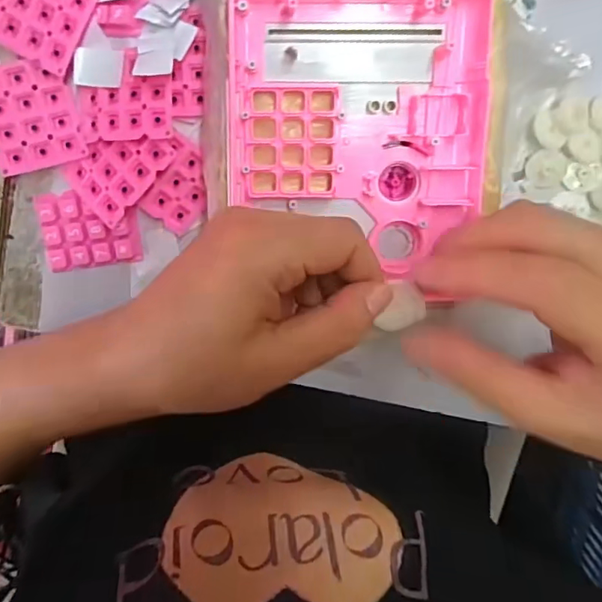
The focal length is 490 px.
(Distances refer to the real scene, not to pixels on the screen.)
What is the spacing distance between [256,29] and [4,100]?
147mm

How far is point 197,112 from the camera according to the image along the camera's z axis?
0.264 meters

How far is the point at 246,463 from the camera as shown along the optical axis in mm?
271

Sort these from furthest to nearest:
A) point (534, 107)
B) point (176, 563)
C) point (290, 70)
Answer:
point (534, 107) → point (290, 70) → point (176, 563)

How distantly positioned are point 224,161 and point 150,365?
0.115m

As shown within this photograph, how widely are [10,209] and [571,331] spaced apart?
0.299m

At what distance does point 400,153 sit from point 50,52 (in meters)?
0.200

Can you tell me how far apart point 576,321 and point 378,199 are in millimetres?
134

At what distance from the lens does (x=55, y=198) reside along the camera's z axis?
28.3cm

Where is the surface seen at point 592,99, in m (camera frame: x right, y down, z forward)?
(0.172, -0.122, 0.287)

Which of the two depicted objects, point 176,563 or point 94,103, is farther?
point 94,103

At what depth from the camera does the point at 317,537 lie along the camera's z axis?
234 mm

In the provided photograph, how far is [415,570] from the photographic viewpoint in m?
0.240

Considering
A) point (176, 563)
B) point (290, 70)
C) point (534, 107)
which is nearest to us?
point (176, 563)

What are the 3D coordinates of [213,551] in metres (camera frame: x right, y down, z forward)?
(-0.037, 0.099, 0.221)

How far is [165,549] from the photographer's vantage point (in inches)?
8.53

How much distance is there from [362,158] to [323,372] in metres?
0.131

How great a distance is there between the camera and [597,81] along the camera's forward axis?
28.7 centimetres

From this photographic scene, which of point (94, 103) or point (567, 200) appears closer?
point (94, 103)

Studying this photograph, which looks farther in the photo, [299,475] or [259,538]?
[299,475]

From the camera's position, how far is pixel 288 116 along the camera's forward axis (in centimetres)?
25.0

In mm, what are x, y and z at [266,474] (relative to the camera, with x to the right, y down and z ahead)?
(-19, 82, 264)

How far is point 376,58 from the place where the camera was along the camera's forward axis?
0.249 meters
